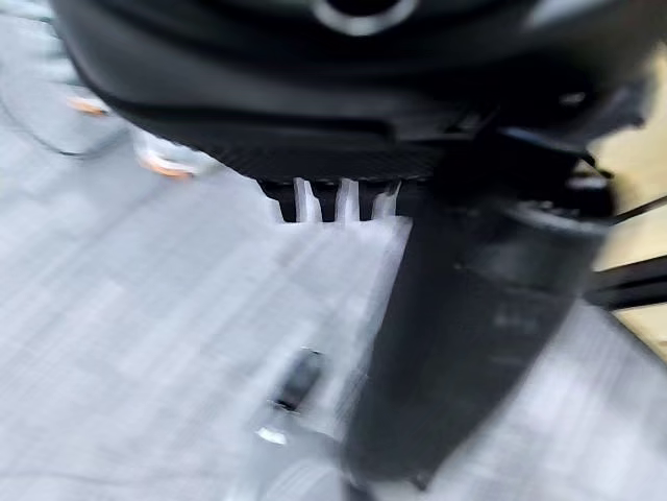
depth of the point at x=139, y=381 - 58.2 cm.
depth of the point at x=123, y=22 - 3.4 cm.
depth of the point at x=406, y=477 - 12.3 cm.
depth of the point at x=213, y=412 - 58.9 cm.
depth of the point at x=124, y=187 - 66.9 cm.
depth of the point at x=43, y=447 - 53.1 cm.
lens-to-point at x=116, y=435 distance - 55.5 cm.
